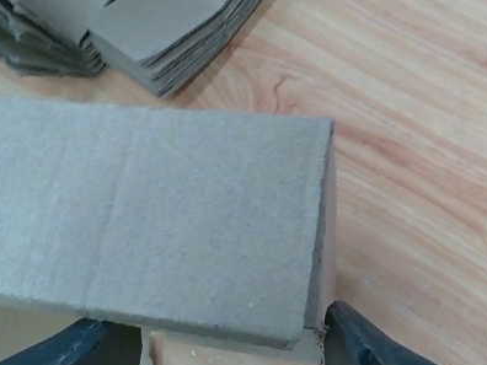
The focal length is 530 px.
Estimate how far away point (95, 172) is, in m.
0.122
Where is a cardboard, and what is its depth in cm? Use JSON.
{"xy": [135, 215], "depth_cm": 11.7}
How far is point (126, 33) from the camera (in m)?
0.291
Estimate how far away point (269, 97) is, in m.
0.316
